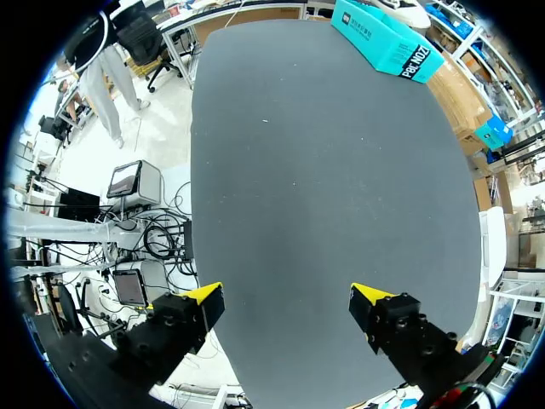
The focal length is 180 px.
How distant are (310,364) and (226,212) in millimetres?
300

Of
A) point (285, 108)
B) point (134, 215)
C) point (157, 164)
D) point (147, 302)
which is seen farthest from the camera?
point (157, 164)

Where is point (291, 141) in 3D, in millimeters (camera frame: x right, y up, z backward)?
(13, 123, -276)

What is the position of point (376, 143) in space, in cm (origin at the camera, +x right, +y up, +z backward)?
(17.5, 13.8, -28.3)

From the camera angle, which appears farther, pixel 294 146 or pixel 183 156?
pixel 183 156

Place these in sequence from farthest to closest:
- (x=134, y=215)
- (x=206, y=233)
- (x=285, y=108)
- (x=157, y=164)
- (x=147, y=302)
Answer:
(x=157, y=164), (x=134, y=215), (x=147, y=302), (x=285, y=108), (x=206, y=233)

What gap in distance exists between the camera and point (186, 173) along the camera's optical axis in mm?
953

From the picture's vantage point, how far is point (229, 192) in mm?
264

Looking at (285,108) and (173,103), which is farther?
(173,103)

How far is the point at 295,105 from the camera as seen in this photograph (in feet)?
0.937

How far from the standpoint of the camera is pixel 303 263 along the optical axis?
0.256 metres

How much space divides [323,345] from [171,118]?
1.642m

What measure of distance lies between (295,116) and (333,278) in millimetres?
279

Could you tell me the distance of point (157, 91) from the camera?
112.5cm

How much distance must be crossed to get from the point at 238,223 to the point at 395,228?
260mm

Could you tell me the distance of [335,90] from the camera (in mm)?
295

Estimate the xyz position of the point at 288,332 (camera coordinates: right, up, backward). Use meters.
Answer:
(0.007, -0.184, -0.243)

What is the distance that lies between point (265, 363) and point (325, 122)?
0.441m

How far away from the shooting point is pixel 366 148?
281 mm

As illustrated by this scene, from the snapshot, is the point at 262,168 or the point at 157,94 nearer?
the point at 262,168

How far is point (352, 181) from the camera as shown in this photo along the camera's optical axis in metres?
0.273

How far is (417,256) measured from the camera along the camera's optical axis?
26.3cm

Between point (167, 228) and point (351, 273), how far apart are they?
1.003 m
